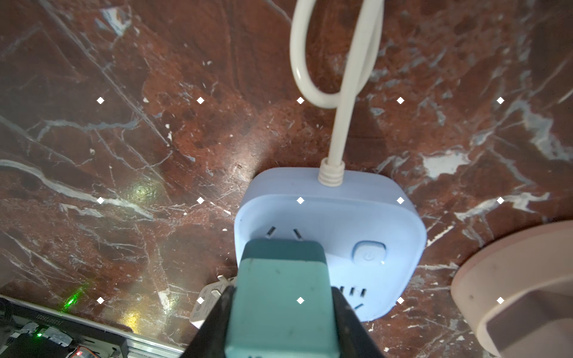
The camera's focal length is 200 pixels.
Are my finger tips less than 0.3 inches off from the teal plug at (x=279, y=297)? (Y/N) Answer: N
